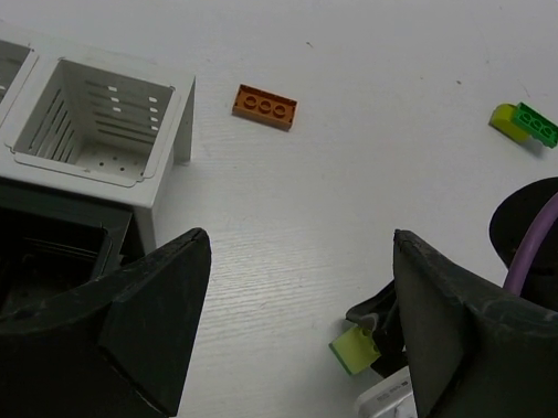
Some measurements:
### Is pulling the orange brick located at (261, 106) to the right in the photo a way to move it away from the green brick located at (526, 117)?
no

### Which edge should a side-to-side scan start from, right or left, if the green brick located at (526, 117) is meant to come ahead of the orange brick located at (261, 106)?
right

